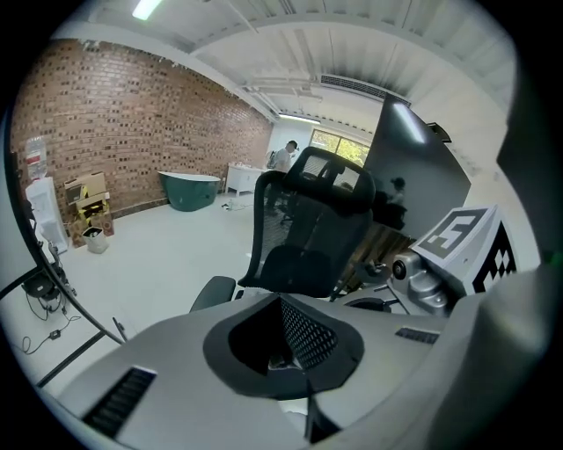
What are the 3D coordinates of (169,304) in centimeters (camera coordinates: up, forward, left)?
(-72.0, 84.6, 99.6)

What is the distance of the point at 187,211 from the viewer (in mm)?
2204

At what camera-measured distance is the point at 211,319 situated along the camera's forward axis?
6.1cm

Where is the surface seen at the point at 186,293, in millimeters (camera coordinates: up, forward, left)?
(-669, 1012, 916)

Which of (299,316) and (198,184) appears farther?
(198,184)

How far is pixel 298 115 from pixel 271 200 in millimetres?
4262

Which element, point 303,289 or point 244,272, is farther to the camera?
point 244,272

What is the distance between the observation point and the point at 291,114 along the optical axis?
332.2 cm

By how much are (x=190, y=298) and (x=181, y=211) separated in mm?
1808

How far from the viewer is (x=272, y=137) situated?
399.3 cm

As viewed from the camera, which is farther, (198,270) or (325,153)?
(198,270)

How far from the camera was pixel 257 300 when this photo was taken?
0.089 metres

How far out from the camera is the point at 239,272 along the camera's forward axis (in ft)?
4.759

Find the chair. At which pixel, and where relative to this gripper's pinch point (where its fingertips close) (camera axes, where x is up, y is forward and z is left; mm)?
(308, 236), offset (1, 385, -90)

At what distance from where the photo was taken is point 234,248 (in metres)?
1.782

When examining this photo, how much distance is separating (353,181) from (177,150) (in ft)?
8.867

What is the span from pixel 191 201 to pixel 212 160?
1065mm

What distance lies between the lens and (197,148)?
2110 millimetres
